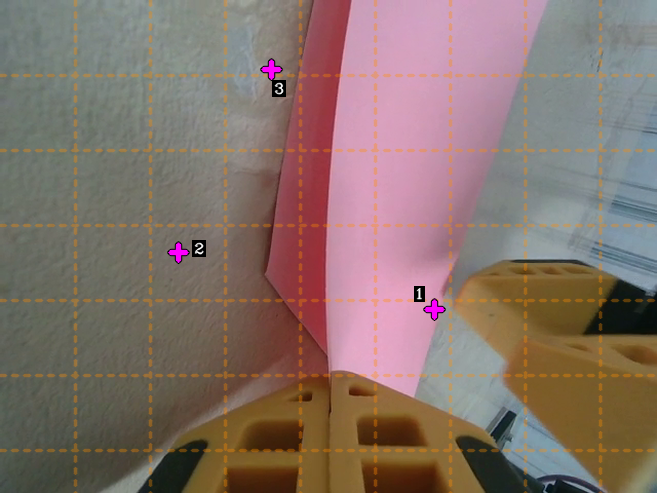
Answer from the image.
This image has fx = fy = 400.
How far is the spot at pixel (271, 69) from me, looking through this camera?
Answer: 7.0 centimetres
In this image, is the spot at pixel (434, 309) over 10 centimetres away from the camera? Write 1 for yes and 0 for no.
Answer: 1
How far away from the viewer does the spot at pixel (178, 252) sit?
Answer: 7.0 centimetres
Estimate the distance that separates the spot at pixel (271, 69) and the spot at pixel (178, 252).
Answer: 3.6 centimetres
